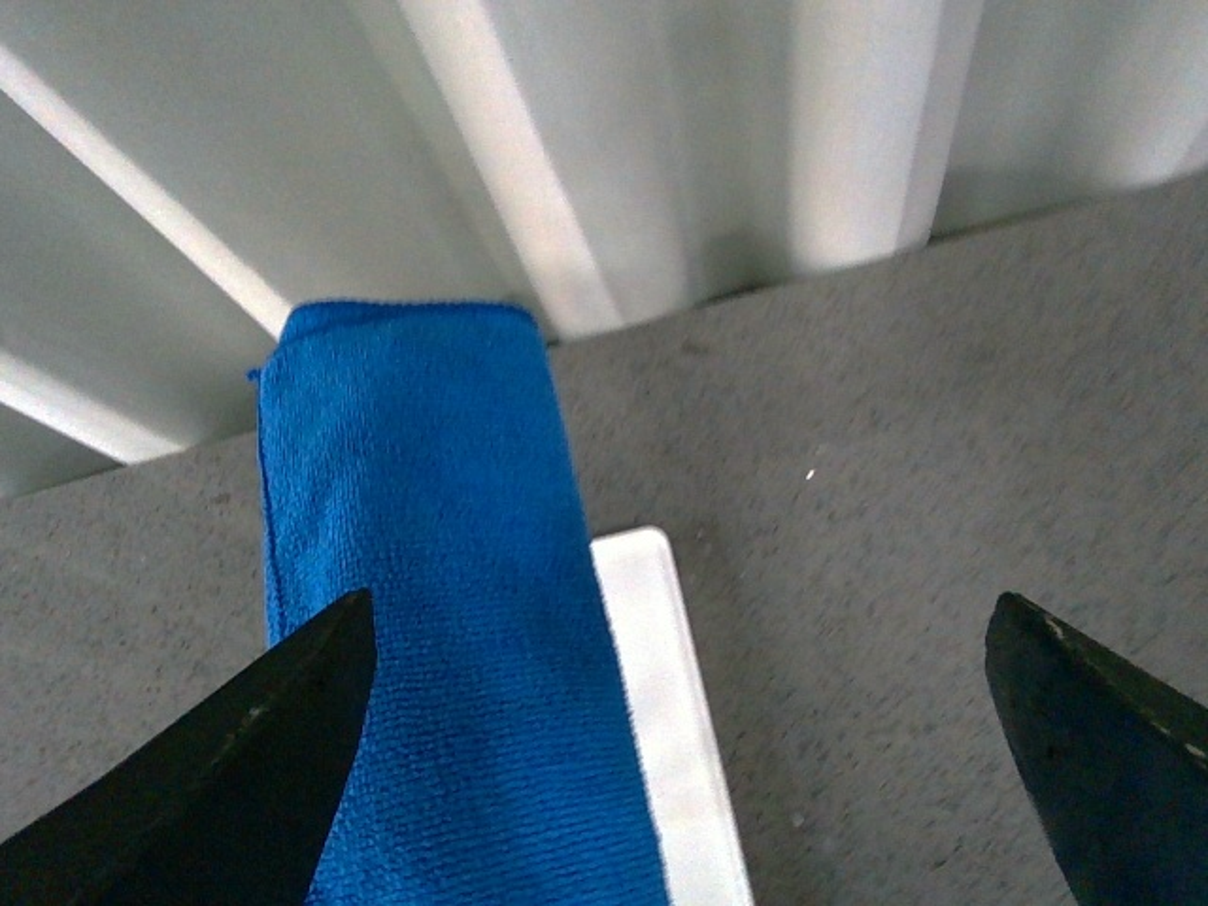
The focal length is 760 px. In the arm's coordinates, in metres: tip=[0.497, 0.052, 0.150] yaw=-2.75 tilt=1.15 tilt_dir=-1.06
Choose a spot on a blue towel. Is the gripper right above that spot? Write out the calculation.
Blue towel: at (418, 476)
Going straight down, the gripper lands at: (773, 863)
Gap right in the picture ≈ -0.080 m
Gap up in the picture ≈ 0.079 m
Picture right, in the arm's axes = (cos(yaw), sin(yaw)) = (cos(-2.75), sin(-2.75)) = (-0.924, -0.382)
Picture up, in the arm's axes = (-sin(yaw), cos(yaw)) = (0.382, -0.924)
Move = gap right × picture right + gap up × picture up = -0.080 × (-0.924, -0.382) + 0.079 × (0.382, -0.924) = (0.104, -0.042) m
New position = tip + move = (0.497, 0.052) + (0.104, -0.042) = (0.601, 0.010) m
Length of the move = √(0.104² + (-0.042)²) = 0.112 m
Lined up (within 0.02 m)? 0.112 ≥ 0.02, so no
